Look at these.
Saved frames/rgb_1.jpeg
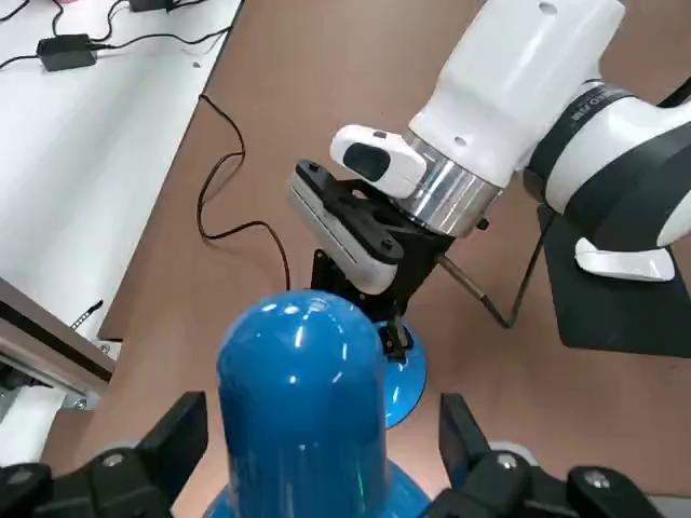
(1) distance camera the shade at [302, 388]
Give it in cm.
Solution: Approx. 12.3 cm
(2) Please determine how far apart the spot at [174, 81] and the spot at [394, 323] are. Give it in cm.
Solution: Approx. 64.0 cm
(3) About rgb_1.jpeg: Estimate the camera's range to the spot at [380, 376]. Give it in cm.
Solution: Approx. 14.0 cm
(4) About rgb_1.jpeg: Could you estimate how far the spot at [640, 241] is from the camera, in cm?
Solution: Approx. 28.4 cm
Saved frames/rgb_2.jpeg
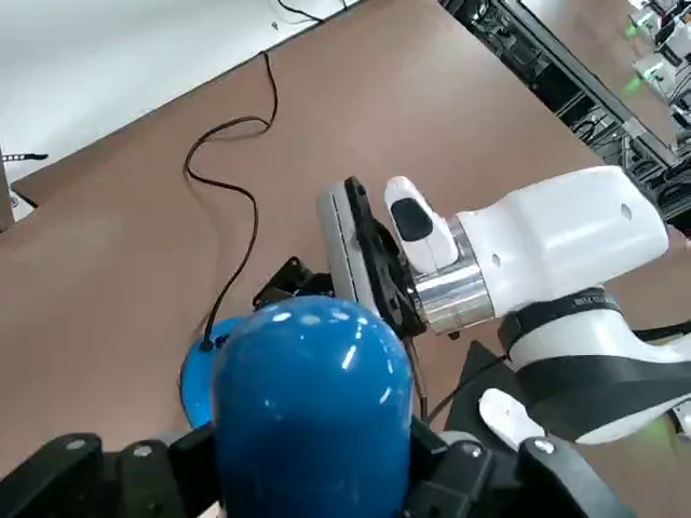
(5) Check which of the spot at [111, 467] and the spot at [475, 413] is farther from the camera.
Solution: The spot at [475, 413]
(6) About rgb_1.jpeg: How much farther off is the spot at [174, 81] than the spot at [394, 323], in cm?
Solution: Approx. 38.2 cm
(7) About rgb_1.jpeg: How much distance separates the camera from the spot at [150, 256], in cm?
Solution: Approx. 53.1 cm
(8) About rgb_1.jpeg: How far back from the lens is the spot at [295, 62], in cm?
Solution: Approx. 75.5 cm
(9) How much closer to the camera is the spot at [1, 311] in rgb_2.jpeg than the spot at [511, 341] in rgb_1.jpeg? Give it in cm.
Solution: 12.1 cm
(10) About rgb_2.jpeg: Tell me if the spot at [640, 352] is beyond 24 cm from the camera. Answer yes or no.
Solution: Yes
